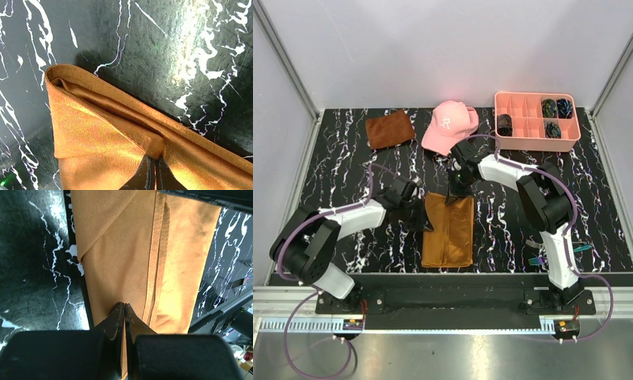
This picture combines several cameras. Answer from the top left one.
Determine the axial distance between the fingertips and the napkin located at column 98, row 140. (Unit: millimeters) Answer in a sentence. The napkin located at column 98, row 140 is 18 millimeters ahead.
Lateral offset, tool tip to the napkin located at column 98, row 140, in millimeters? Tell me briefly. Just about 37 millimeters left.
